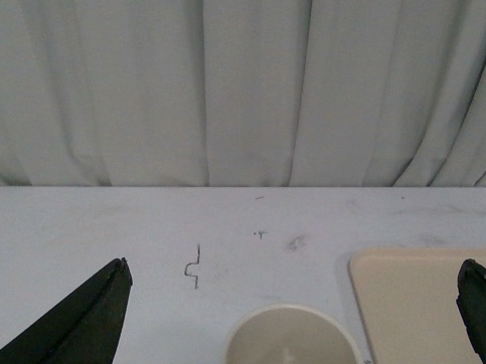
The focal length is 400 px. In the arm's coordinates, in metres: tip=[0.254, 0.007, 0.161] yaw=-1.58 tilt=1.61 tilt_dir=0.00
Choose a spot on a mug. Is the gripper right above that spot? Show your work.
Mug: at (292, 362)
Spot straight below the gripper: below the image
Offset right in the image ~ 0.036 m
Offset up in the image ~ 0.145 m
Image right, in the arm's axes = (cos(yaw), sin(yaw)) = (cos(-1.58), sin(-1.58)) = (-0.009, -1.000)
Image up, in the arm's axes = (-sin(yaw), cos(yaw)) = (1.000, -0.009)
Move = offset right * image right + offset up * image up = 0.036 * (-0.009, -1.000) + 0.145 * (1.000, -0.009) = (0.145, -0.037) m
Goal = tip + move = (0.254, 0.007) + (0.145, -0.037) = (0.399, -0.030) m
Length of the move = sqrt(0.145**2 + (-0.037)**2) = 0.150 m
Lined up (within 0.02 m)? 0.150 >= 0.02, so no
